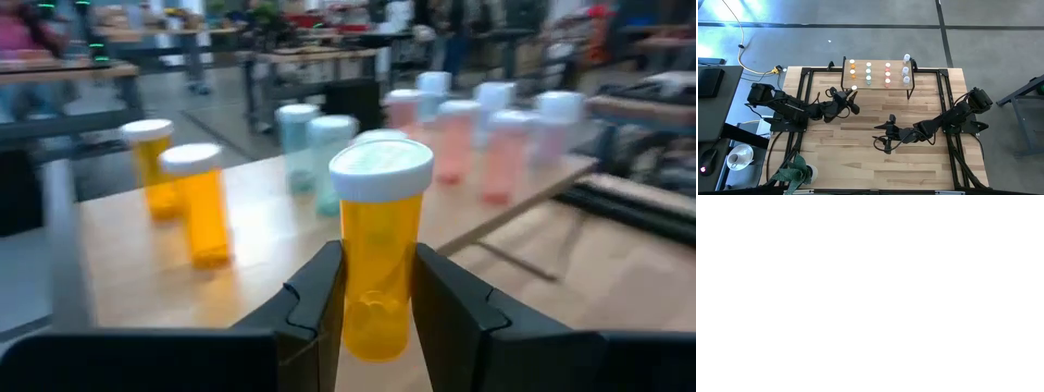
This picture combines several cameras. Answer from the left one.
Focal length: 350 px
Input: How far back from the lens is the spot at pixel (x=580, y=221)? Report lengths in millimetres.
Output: 523
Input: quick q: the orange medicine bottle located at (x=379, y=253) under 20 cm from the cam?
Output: yep
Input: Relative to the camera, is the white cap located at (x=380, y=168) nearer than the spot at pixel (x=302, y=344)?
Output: nope
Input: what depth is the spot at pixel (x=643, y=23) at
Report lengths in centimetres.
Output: 406.5
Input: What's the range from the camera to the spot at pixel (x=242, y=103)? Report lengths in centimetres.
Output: 417.0
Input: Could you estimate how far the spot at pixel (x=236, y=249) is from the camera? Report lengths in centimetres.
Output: 19.9
